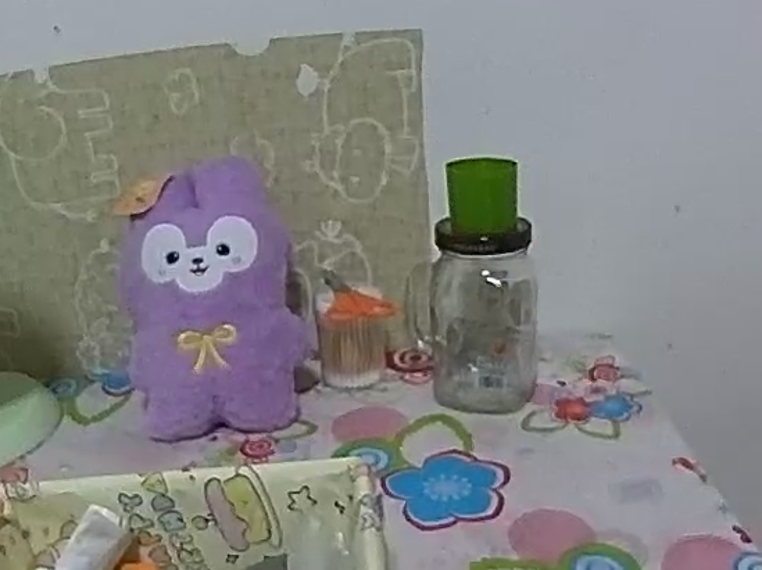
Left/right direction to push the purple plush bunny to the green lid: right.
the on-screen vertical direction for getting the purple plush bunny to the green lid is up
